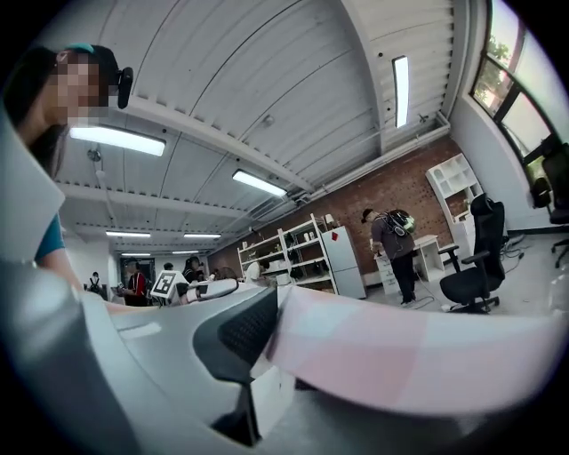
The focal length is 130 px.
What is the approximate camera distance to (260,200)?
3.516m

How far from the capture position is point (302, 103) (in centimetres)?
134.4

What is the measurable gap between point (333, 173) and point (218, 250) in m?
5.480

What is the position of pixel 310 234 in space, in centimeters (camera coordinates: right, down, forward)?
(54.5, 25.3, 295.3)

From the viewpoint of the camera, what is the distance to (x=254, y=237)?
464.1cm

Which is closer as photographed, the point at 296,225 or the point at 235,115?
the point at 235,115

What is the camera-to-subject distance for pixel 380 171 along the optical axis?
2.590 m

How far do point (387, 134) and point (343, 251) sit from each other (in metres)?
2.521

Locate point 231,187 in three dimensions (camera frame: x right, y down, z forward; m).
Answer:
(-1.141, -0.748, 2.640)

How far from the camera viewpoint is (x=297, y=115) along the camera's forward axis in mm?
1512

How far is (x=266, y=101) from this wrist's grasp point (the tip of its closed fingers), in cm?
185.9

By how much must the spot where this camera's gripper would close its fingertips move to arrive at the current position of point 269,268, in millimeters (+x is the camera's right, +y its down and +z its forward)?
(-441, 1201, 3421)

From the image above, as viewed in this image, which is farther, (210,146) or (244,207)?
(244,207)

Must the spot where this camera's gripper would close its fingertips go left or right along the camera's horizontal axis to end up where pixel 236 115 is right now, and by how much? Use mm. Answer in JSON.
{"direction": "left", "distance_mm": 582}

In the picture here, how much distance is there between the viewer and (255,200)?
345.8 centimetres

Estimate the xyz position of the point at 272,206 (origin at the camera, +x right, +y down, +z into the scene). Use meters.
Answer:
(-0.369, -0.436, 3.562)

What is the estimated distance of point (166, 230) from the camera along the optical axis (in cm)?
349.2

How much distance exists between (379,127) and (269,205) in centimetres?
295.2

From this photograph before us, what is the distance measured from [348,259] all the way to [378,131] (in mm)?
2405

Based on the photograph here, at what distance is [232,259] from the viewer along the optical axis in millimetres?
5196

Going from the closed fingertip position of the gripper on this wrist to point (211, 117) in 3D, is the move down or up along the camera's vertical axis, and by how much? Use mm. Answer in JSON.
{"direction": "up", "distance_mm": 1289}

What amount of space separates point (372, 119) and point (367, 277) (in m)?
3.096

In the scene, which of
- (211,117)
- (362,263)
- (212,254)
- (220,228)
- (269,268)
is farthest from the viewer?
(212,254)

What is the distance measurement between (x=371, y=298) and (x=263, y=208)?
3.213 metres

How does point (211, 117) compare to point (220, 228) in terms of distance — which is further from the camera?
point (220, 228)

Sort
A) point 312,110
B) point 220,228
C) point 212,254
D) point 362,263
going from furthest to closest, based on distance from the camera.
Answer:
point 212,254
point 220,228
point 362,263
point 312,110

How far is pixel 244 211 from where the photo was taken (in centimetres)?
387.8
